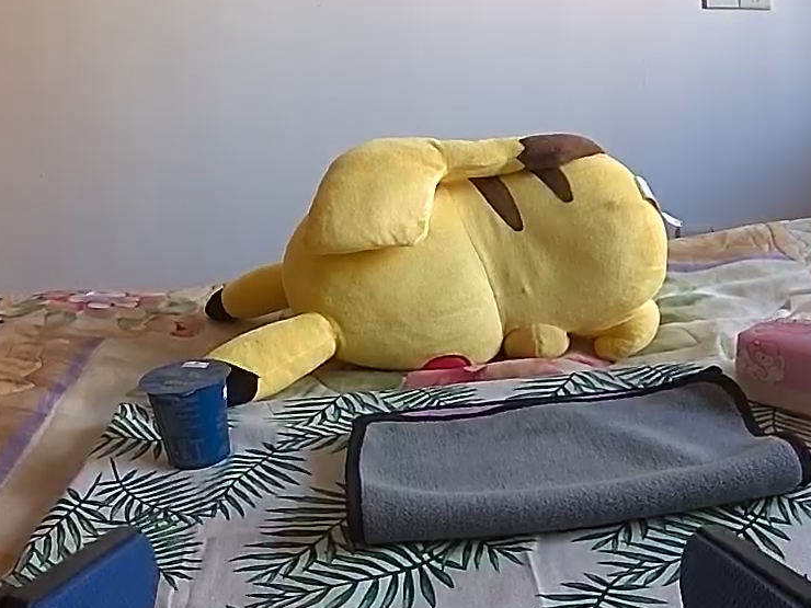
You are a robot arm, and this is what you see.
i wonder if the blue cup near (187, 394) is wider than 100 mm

no

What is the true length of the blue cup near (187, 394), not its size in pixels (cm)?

8.0 cm

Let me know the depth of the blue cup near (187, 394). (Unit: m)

0.563 m

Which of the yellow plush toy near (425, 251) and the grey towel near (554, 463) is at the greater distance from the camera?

the yellow plush toy

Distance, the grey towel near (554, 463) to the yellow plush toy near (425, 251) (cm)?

29.0 cm

